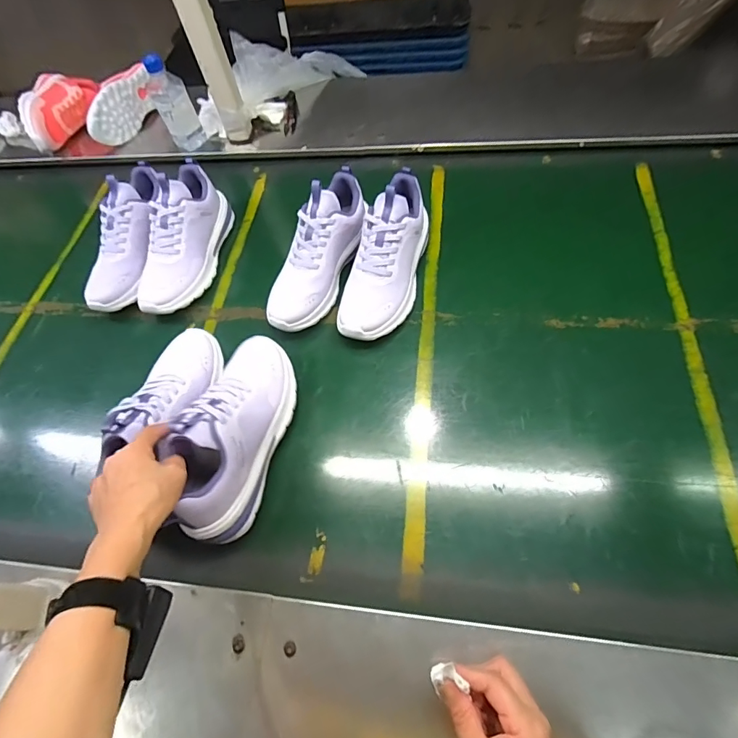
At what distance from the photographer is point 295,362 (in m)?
0.630

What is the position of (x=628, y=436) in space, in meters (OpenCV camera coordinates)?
(0.323, 0.085, 0.538)

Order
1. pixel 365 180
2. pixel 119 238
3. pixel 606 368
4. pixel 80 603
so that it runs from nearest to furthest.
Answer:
pixel 80 603
pixel 606 368
pixel 119 238
pixel 365 180

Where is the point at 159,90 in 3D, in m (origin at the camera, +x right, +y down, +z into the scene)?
(-0.395, -0.527, 0.815)

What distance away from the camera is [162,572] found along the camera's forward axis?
0.488 meters

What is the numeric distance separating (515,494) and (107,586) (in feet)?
1.379

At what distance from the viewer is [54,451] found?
0.612 metres

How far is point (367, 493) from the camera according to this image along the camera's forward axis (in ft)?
1.744

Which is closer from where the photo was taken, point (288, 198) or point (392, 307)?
point (392, 307)

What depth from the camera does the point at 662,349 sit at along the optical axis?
1.952 feet

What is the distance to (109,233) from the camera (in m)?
0.700

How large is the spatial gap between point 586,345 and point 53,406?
2.589ft

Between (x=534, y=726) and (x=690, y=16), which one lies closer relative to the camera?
(x=534, y=726)

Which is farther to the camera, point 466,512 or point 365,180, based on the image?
point 365,180

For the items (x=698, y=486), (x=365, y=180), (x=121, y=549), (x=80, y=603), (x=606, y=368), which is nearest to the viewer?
(x=80, y=603)

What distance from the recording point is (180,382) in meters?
0.546

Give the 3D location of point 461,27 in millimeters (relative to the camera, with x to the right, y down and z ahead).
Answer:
(357, -1319, 1665)

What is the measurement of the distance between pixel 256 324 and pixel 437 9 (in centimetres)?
173.0

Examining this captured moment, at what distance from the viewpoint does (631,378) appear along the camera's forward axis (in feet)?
1.910

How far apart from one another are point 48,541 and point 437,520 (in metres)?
0.485

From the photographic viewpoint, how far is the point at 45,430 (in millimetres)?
634

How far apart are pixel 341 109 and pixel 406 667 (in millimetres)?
987

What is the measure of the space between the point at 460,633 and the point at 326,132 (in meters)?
0.894
